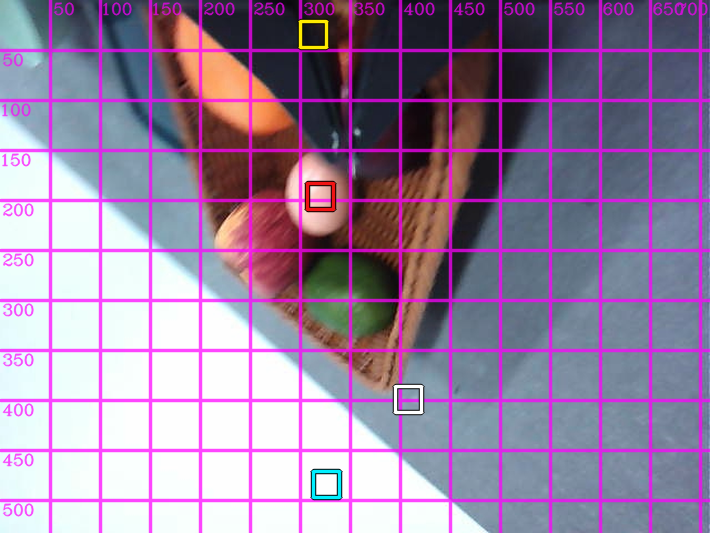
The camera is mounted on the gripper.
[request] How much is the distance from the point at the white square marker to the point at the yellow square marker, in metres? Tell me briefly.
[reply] Roughly 0.47 metres in a straight line.
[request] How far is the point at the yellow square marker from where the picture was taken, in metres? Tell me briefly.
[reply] Around 0.08 metres.
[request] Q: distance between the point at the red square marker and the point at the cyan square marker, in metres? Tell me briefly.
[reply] I'd say 0.49 metres.
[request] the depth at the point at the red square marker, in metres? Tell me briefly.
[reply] Its depth is about 0.30 metres.
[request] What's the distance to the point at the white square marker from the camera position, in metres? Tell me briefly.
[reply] 0.51 metres, roughly.
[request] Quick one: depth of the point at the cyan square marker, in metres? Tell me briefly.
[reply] It's roughly 0.66 metres from the lens.
